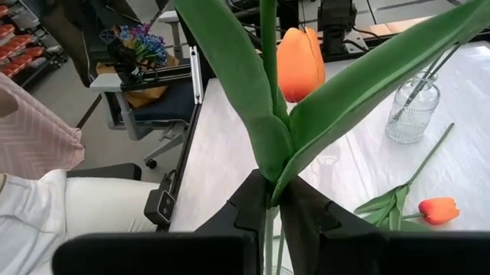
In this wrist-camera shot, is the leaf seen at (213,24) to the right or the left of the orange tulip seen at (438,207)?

Left.

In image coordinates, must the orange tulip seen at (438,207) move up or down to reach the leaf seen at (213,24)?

Up.

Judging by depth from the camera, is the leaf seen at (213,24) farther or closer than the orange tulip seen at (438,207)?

Closer.

